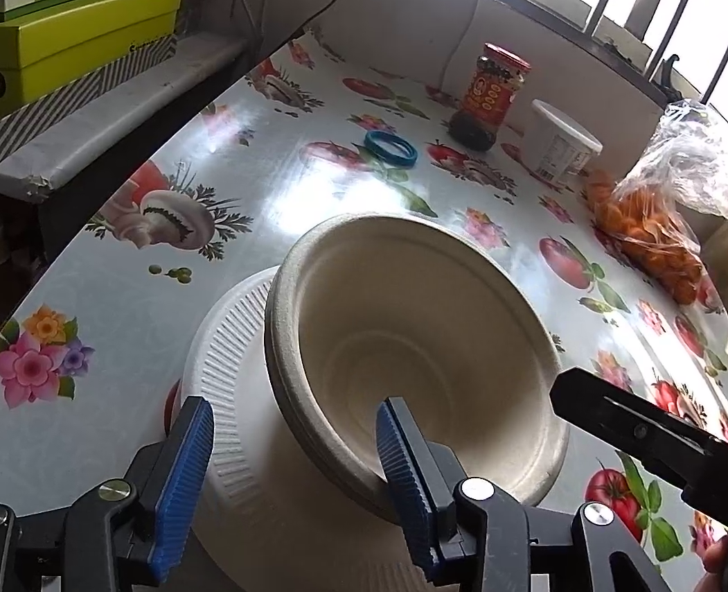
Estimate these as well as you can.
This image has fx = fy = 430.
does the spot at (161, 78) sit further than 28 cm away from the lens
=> Yep
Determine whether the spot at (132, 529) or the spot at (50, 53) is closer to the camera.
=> The spot at (132, 529)
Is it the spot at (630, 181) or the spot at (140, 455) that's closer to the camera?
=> The spot at (140, 455)
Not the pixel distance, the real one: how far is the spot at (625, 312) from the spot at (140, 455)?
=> Approx. 45.7 cm
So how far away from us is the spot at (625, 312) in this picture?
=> Approx. 39.5 cm
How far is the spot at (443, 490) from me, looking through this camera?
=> Approx. 8.1 cm
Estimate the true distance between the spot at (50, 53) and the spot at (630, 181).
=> Approx. 65.1 cm
